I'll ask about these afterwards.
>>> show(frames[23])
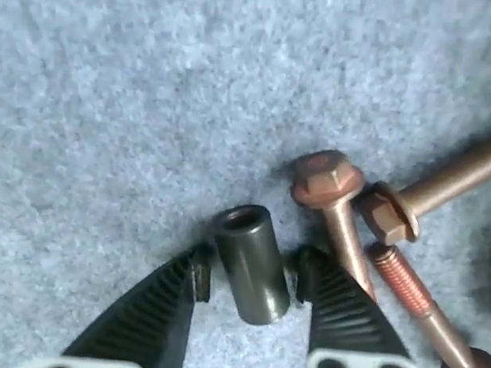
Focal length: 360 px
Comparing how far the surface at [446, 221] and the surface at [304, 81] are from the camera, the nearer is the surface at [304, 81].
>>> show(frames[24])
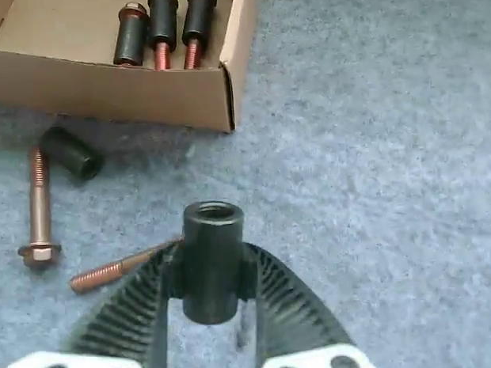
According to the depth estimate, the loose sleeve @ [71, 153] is 20.6 cm from the camera.
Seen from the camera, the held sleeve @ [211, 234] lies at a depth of 11.0 cm.
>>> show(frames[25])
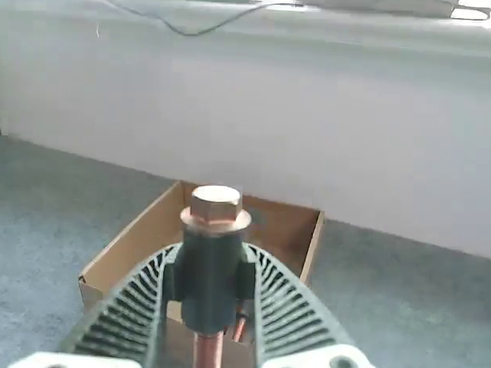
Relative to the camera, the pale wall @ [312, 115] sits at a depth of 44.0 cm.
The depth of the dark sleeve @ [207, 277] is 11.1 cm.
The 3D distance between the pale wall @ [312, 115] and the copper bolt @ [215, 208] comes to 35.7 cm.
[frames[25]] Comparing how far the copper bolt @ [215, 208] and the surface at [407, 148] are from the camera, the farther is the surface at [407, 148].
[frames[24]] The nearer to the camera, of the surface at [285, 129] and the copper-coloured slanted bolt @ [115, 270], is the copper-coloured slanted bolt @ [115, 270].
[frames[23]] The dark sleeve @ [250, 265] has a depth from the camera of 11.9 cm.
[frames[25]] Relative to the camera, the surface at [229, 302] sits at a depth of 11.7 cm.
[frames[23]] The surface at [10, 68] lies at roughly 10.2 cm from the camera.
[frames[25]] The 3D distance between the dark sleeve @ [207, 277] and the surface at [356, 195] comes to 39.5 cm.
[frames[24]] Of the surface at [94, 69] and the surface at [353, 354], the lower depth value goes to the surface at [353, 354].
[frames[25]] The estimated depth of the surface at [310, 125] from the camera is 44.8 cm.
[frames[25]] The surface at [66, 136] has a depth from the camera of 62.0 cm.
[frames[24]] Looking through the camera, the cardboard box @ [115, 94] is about 19.3 cm away.
